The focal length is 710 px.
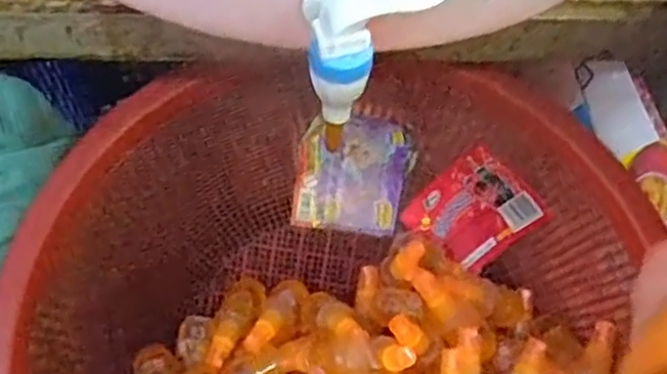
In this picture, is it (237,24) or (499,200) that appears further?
(499,200)

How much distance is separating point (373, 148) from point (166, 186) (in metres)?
0.17

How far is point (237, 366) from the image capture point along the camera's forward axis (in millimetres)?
543

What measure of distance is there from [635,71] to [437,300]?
208 mm

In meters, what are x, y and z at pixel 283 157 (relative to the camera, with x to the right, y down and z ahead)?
(-0.041, -0.024, 0.583)

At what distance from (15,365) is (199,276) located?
0.614ft

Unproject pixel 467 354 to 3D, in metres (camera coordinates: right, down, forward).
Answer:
(0.091, 0.114, 0.487)

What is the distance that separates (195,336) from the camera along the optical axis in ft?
1.83

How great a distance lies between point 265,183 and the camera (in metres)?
0.59

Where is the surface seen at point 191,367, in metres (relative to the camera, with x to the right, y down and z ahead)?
(-0.108, 0.138, 0.544)

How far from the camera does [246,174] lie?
58.1 cm

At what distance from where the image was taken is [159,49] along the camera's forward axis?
0.42 meters

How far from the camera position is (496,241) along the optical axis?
0.58 m

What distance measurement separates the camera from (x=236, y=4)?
33.4 centimetres

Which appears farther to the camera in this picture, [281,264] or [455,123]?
[281,264]

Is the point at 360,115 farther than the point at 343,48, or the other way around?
the point at 360,115

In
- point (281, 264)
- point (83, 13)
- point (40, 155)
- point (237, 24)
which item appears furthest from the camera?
point (281, 264)

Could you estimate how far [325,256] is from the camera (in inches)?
24.19

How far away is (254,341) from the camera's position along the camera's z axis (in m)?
0.54

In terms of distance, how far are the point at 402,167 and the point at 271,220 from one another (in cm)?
11.9

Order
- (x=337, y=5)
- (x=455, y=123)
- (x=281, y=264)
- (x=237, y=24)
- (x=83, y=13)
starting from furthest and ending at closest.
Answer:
(x=281, y=264), (x=455, y=123), (x=83, y=13), (x=237, y=24), (x=337, y=5)

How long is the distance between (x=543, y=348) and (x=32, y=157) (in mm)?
365

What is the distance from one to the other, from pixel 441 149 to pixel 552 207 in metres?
0.10
